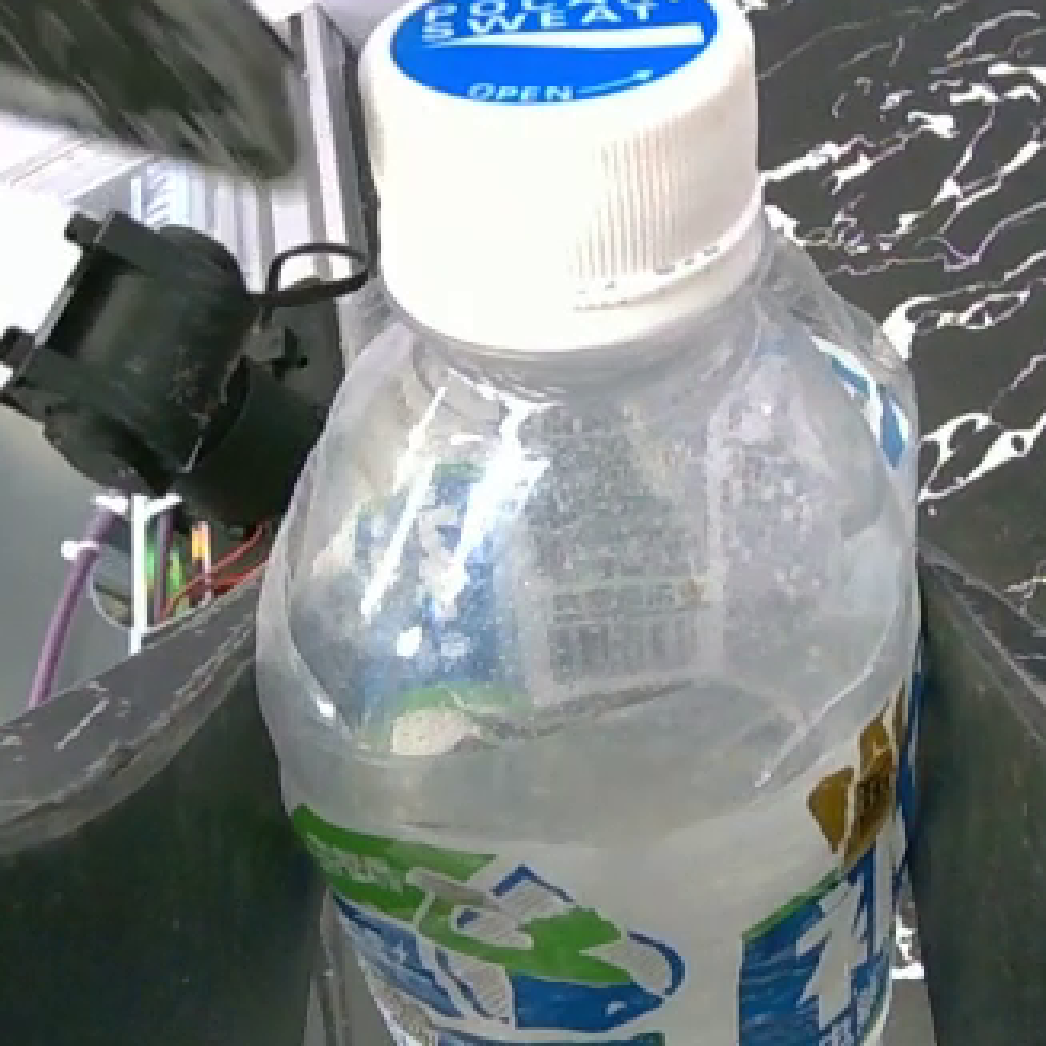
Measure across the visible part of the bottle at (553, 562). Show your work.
Physical span ≈ 5.7 cm
Opposite edges: (273, 562), (913, 562)
Span in the image = 913 − 273 = 640 px
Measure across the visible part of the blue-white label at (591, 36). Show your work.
Physical span ≈ 2.3 cm
Opposite edges: (395, 36), (711, 36)
Span in the image = 711 − 395 = 316 px
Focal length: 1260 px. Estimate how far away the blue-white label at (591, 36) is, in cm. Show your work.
Depth = focal length × physical span ÷ span in the image = 1260 × 2.3 ÷ 316 = 9.2 cm
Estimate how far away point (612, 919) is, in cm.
10.0
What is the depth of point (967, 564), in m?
0.42
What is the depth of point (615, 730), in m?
0.10
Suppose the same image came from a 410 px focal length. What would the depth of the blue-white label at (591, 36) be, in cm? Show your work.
Depth = focal length × physical span ÷ span in the image = 410 × 2.3 ÷ 316 = 3.0 cm
